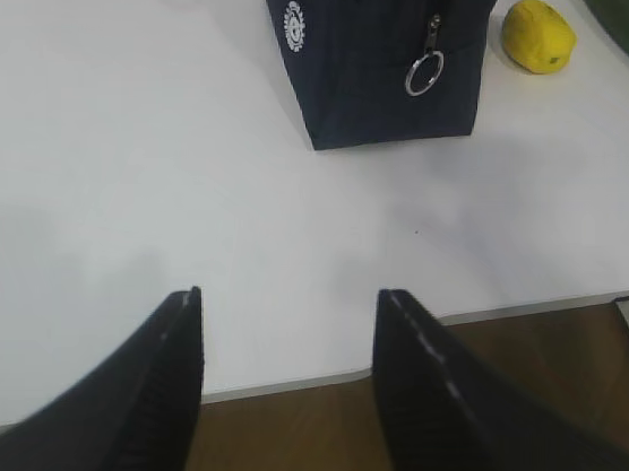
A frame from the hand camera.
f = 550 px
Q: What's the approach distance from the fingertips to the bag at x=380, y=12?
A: 219 millimeters
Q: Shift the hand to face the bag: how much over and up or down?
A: right: 52 millimeters / up: 50 millimeters
